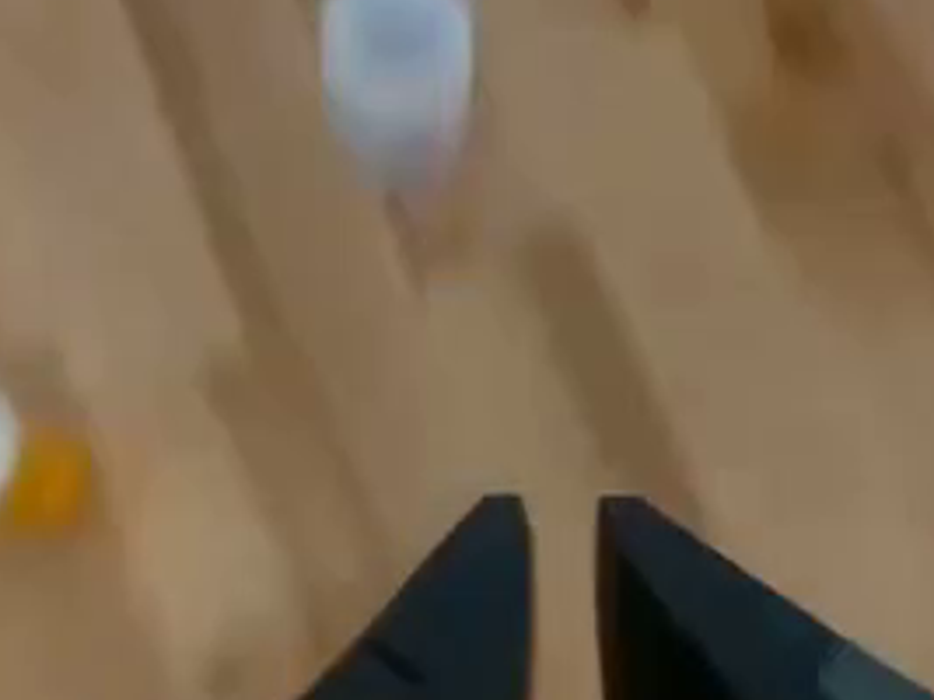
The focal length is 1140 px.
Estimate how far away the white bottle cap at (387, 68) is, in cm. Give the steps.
Real span ≈ 3.0 cm
Edge pixels: (323, 68), (473, 68)
Span in the image = 473 − 323 = 150 px
Depth = focal length × real span / span in the image = 1140 × 3.0 / 150 = 22.8 cm
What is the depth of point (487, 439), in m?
0.275
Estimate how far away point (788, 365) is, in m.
0.282
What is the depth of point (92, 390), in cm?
27.3
